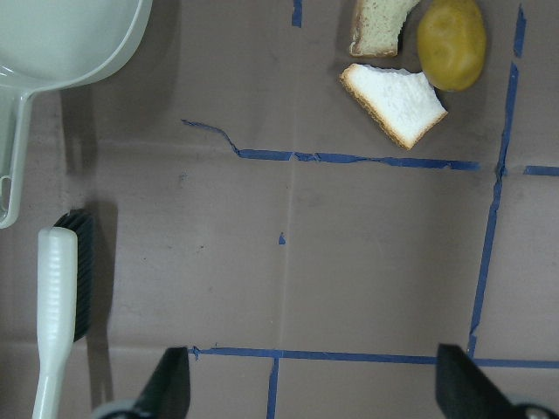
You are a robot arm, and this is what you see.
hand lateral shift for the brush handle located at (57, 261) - 0.238 m left.
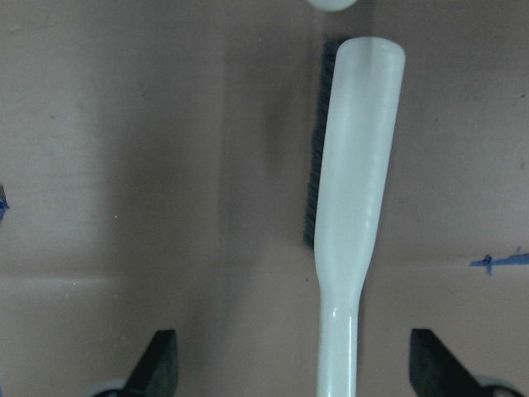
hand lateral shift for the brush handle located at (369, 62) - 0.040 m right.
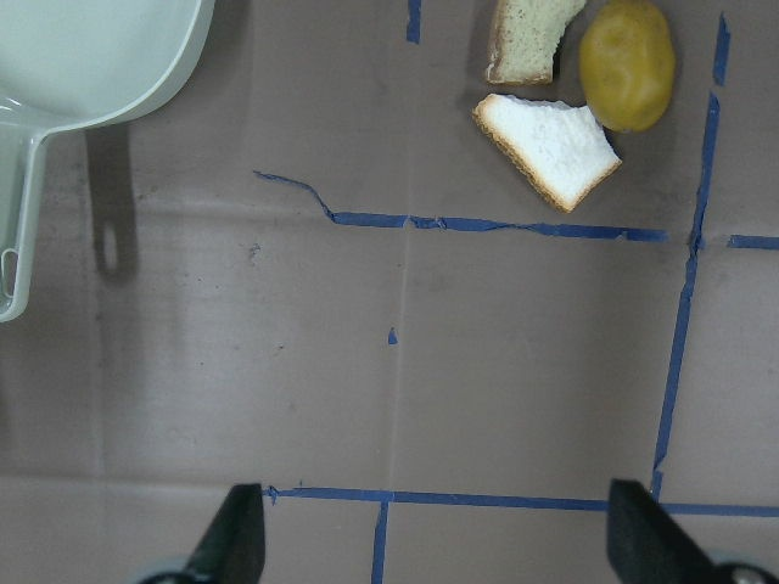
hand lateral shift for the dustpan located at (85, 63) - 0.245 m left.
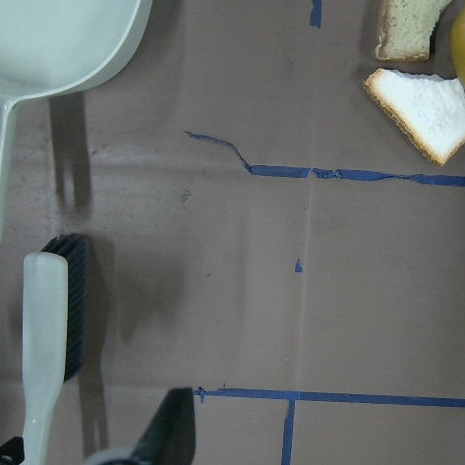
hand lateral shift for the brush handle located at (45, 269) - 0.237 m left.
